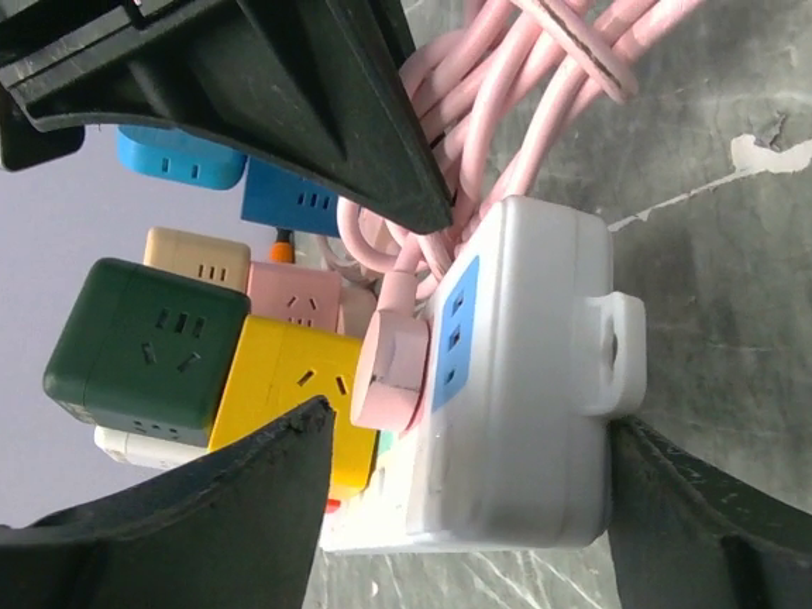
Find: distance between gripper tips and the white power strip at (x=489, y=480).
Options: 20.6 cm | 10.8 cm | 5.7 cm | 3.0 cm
3.0 cm
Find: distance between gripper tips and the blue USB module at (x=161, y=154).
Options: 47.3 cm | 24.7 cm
24.7 cm
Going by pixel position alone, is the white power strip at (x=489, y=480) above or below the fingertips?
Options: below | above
below
